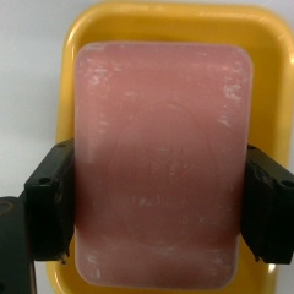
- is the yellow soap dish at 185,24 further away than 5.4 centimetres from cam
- Yes.
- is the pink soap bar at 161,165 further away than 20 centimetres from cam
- No.
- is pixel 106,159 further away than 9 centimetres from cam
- No.
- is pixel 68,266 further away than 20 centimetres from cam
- No.
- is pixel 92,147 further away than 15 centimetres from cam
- No.
